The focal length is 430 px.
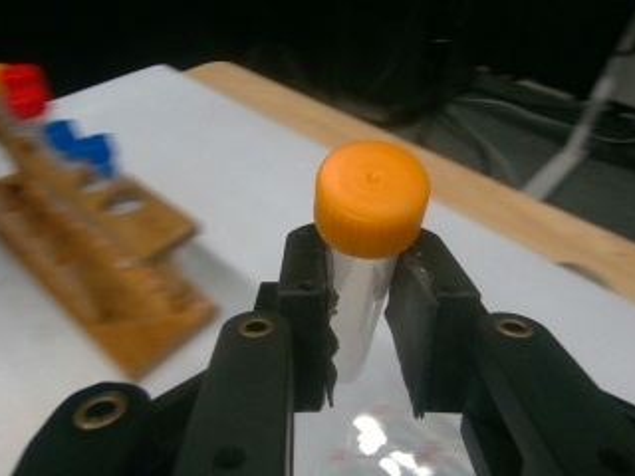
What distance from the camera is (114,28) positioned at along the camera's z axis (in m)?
1.07

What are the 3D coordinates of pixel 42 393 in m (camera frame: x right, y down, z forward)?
(-0.159, 0.090, 0.248)

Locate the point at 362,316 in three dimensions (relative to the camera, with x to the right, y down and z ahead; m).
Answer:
(0.010, 0.017, 0.095)

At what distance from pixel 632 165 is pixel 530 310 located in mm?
1622

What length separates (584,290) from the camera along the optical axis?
1.036ft

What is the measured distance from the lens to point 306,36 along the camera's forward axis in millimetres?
1466

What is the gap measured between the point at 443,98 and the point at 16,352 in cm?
163.1

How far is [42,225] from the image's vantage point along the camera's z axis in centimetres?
32.8

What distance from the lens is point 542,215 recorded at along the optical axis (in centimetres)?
40.6

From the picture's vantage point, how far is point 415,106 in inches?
63.50

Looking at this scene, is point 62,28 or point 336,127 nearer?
point 336,127

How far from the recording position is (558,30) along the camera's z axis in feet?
5.83

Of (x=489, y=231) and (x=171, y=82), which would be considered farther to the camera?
(x=171, y=82)

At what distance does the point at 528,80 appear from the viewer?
1.95 metres

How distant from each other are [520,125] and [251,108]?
1.53 metres

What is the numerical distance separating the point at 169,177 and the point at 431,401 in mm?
366

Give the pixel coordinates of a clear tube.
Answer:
[354,306]
